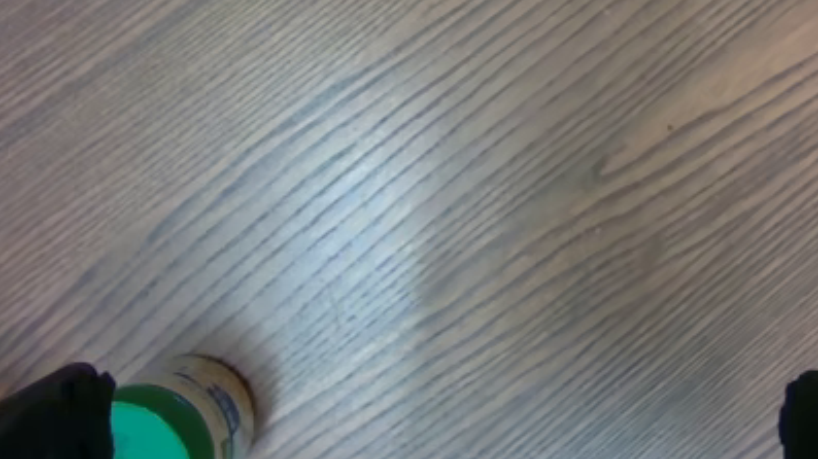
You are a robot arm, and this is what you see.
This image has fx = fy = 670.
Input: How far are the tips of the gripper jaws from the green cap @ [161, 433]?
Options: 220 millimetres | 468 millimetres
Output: 220 millimetres
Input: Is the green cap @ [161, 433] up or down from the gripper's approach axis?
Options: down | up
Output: down
